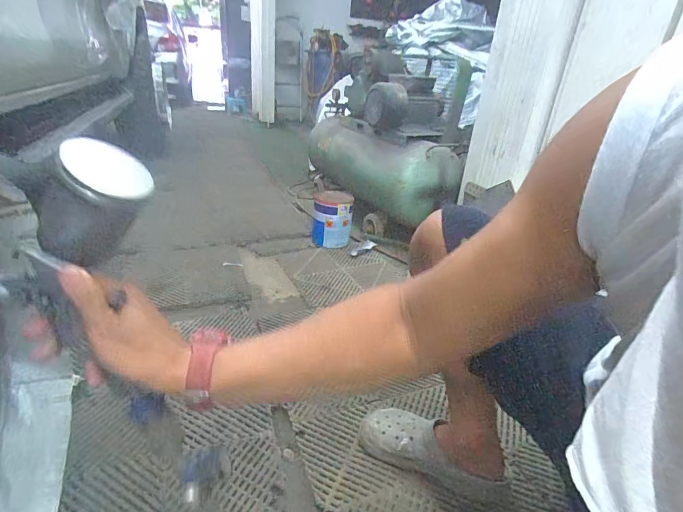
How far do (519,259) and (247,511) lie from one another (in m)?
0.618

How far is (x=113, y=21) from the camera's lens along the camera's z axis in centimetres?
196.2

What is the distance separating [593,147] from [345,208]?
1367 millimetres

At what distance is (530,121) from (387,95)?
62.9 centimetres

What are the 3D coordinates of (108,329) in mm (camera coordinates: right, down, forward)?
(-203, 64, 327)

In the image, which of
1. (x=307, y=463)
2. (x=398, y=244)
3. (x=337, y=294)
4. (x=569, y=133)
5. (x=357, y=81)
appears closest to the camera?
(x=569, y=133)

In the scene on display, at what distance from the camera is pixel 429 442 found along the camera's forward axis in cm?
71.9

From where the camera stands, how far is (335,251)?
1638 mm

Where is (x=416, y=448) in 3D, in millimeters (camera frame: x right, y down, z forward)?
(141, 364, 719)

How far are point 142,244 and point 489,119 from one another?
1.299 meters

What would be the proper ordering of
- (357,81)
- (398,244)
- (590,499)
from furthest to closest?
(357,81) → (398,244) → (590,499)

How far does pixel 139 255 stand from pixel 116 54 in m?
1.426

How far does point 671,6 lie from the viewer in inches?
34.17

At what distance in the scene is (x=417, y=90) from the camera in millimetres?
1629

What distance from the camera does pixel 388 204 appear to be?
1.730 metres

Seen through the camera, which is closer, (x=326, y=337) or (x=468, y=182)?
(x=326, y=337)

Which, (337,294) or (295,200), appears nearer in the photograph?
(337,294)

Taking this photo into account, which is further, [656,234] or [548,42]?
[548,42]

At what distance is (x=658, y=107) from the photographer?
0.201 m

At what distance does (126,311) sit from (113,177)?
15.0cm

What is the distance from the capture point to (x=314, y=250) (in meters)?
1.634

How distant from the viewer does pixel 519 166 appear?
1.193 meters

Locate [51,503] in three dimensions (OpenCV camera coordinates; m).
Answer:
(-0.374, 0.319, 0.480)
